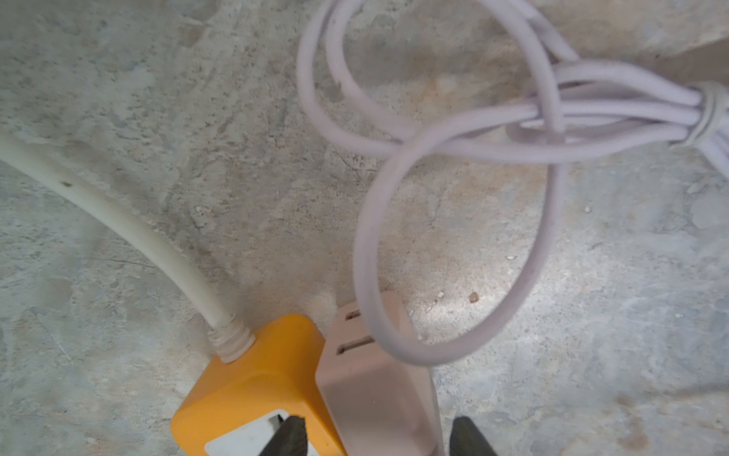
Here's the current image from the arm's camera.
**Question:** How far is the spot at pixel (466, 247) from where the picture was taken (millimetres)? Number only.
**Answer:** 114

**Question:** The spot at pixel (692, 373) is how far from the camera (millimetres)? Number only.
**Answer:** 121

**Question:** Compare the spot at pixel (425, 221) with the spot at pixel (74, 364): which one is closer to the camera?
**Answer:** spot at pixel (425, 221)

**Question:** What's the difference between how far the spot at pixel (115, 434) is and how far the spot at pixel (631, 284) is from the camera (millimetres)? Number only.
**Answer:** 43

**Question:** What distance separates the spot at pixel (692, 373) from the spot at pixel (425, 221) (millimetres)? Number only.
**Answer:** 116

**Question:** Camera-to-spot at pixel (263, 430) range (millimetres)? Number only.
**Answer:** 107

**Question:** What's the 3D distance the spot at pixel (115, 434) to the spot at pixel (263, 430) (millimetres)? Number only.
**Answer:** 98

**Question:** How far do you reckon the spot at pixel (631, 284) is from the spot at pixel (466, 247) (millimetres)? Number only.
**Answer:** 59

